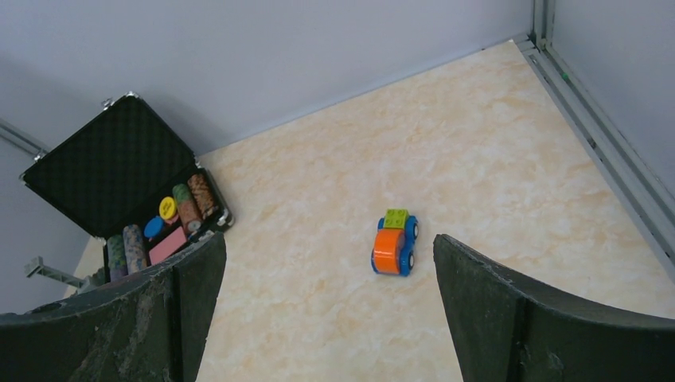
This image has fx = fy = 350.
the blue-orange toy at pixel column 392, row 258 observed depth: 0.47 m
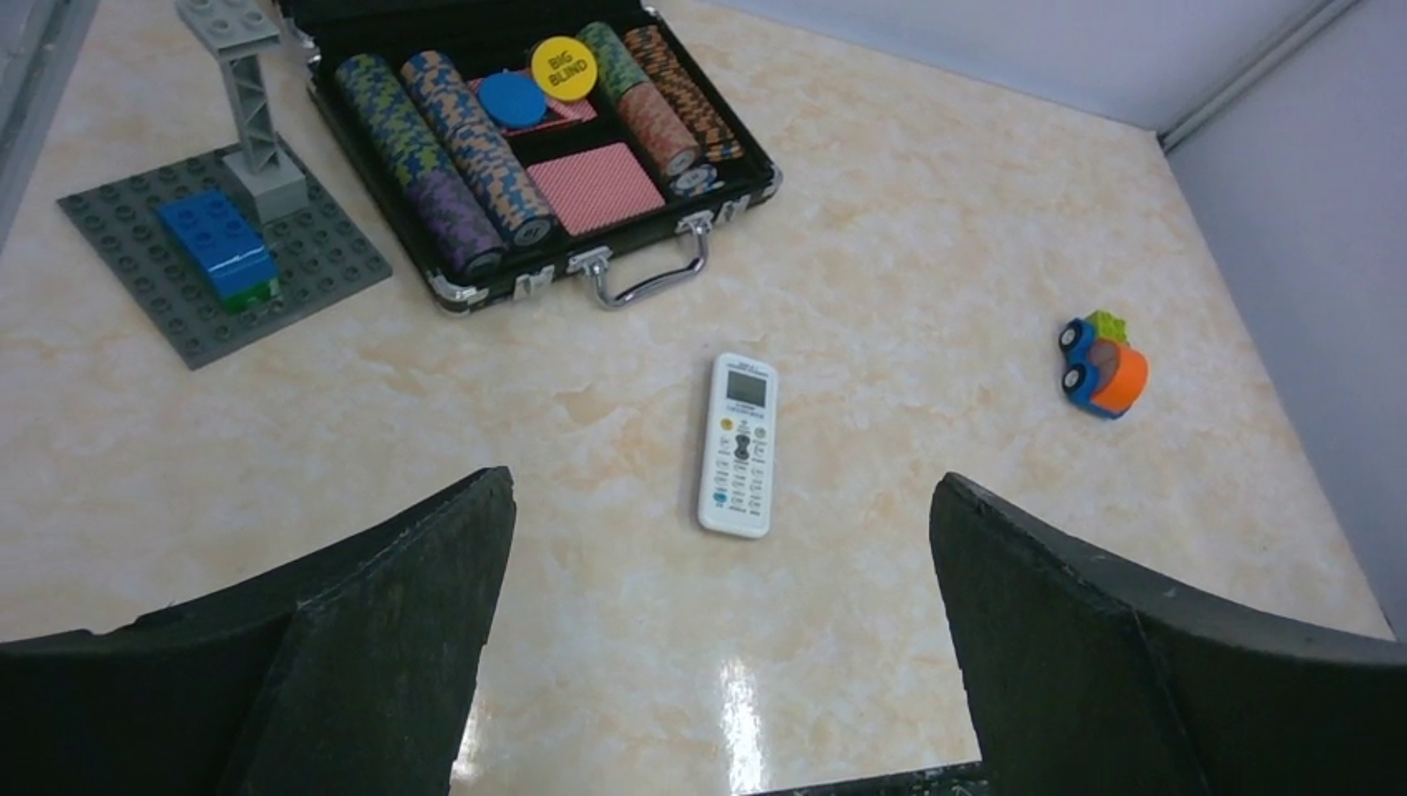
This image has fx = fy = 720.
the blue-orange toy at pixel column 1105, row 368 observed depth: 0.63 m
